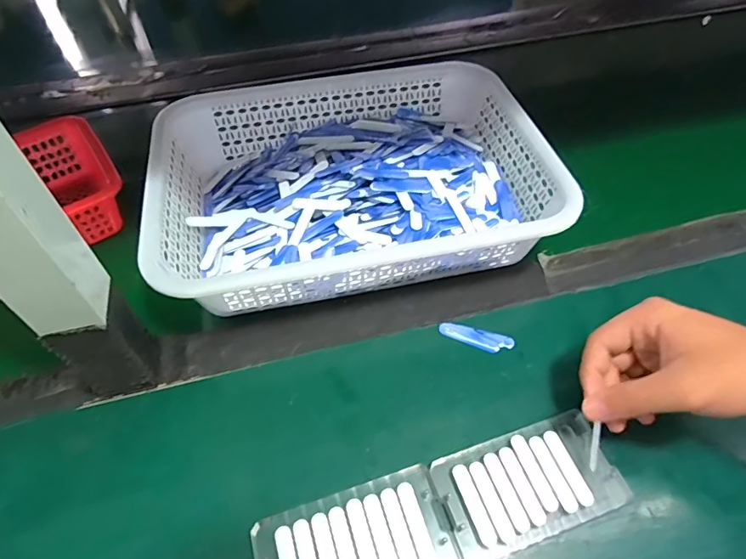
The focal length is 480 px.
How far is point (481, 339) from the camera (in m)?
0.400
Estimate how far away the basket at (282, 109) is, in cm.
46.6
